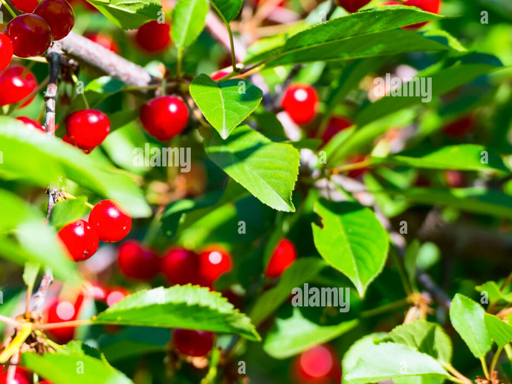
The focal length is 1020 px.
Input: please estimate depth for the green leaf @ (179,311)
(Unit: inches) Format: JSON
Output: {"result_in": 13.7}
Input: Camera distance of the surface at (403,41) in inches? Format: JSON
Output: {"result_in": 15.7}
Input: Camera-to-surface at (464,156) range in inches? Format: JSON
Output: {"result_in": 17.9}
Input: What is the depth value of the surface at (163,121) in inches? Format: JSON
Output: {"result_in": 16.2}
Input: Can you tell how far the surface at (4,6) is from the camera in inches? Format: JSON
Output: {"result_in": 16.2}
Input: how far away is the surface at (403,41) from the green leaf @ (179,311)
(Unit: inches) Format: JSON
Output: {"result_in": 5.6}
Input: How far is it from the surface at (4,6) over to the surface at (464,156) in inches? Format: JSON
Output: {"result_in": 8.3}
